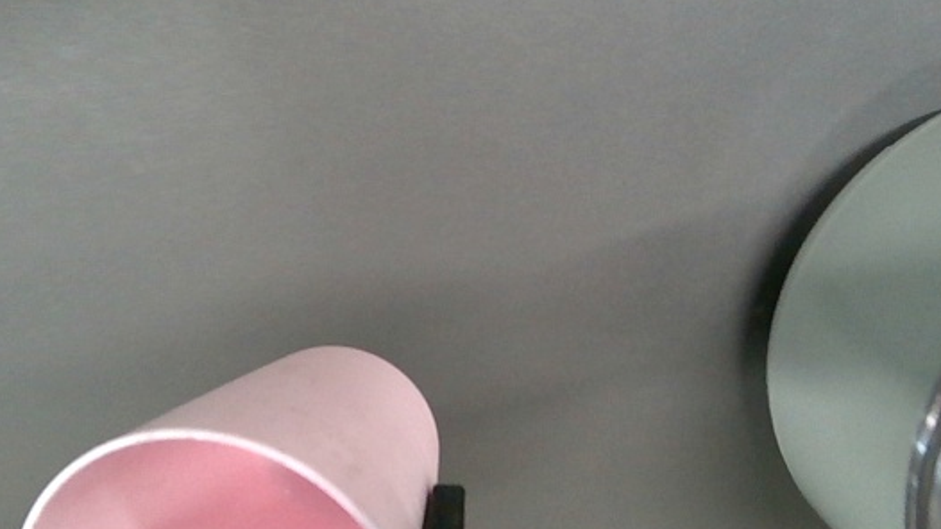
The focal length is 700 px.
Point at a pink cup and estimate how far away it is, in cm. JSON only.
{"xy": [265, 481], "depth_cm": 20.2}
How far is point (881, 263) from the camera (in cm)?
26.6
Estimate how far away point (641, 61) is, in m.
0.313
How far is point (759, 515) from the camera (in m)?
0.379
